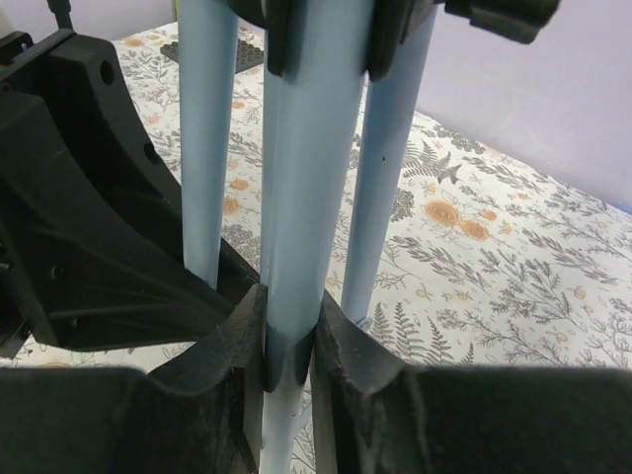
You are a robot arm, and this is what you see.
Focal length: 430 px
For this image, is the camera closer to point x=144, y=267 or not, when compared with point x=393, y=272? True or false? true
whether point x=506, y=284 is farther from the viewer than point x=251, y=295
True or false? true
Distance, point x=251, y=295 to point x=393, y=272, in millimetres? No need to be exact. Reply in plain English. I'd say 325mm.
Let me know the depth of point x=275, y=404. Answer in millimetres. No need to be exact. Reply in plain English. About 122mm.
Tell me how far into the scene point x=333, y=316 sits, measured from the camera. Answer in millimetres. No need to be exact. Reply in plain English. Looks like 109mm.
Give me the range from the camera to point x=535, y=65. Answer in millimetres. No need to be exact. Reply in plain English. The depth is 539mm.
